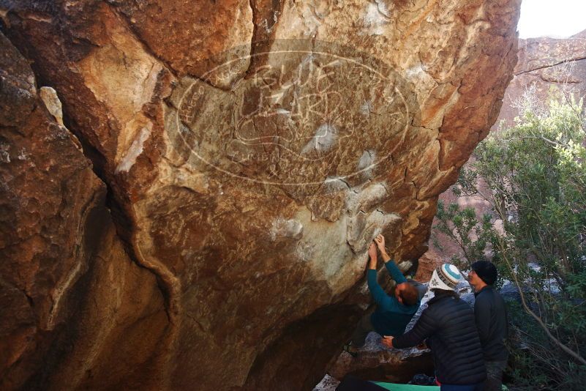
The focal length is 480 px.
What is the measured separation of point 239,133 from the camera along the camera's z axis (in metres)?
3.39

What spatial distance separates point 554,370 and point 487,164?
96.3 inches

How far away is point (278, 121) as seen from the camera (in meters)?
3.53

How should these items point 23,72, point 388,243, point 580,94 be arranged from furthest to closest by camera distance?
point 580,94, point 388,243, point 23,72

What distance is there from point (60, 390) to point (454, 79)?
385 centimetres

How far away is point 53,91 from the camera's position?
105 inches

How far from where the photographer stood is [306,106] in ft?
11.8

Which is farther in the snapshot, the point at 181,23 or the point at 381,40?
the point at 381,40

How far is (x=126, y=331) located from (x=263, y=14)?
237 centimetres

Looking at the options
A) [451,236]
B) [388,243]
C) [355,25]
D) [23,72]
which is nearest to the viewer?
[23,72]

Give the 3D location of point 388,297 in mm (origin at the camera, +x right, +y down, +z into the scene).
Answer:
(864, 920, 4355)

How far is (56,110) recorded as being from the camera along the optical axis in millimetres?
2701

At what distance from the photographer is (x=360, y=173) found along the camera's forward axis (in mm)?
4320

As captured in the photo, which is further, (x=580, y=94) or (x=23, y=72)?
(x=580, y=94)

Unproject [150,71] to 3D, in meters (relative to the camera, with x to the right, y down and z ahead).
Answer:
(-0.85, -0.74, 2.88)

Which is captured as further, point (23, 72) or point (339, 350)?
point (339, 350)

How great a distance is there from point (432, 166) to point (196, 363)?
2.90 m

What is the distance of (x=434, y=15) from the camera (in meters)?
3.84

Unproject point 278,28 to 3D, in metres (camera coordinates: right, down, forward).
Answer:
(-0.10, -1.10, 3.21)

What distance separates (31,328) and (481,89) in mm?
4043

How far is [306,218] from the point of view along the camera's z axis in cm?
408

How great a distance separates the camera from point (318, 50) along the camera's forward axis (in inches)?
136

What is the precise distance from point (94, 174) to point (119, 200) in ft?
0.75
